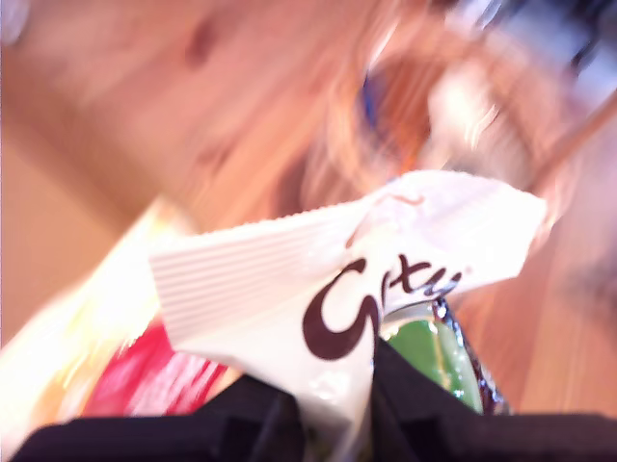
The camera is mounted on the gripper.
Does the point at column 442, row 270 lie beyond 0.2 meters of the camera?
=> no
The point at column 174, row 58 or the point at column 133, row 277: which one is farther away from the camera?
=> the point at column 174, row 58
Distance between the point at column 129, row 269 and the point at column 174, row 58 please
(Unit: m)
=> 0.30 meters
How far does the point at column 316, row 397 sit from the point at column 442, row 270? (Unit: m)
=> 0.06 meters
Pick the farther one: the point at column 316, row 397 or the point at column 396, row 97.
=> the point at column 396, row 97
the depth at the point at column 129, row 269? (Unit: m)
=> 0.23 meters
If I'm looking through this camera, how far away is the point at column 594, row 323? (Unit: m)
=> 0.40 meters
